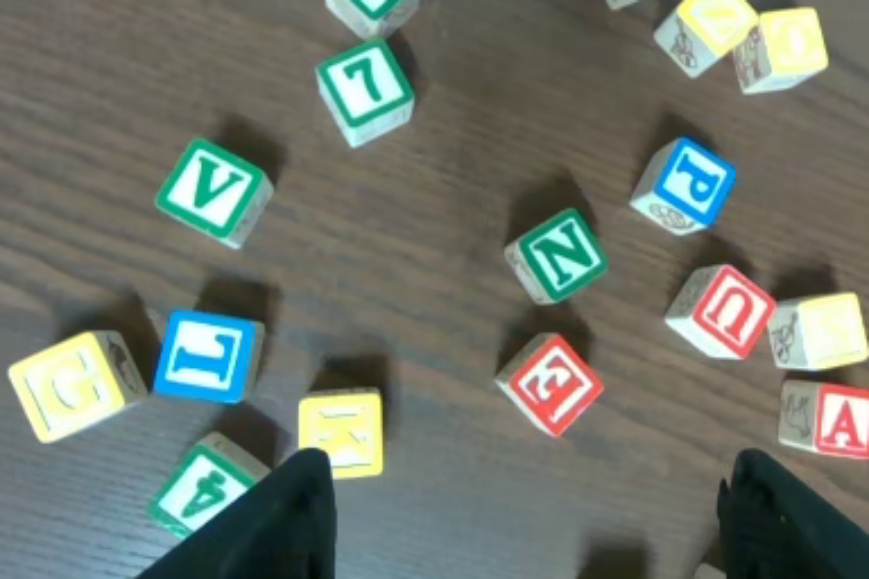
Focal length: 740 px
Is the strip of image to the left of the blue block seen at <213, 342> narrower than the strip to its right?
yes
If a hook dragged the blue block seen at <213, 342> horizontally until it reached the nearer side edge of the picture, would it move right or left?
left
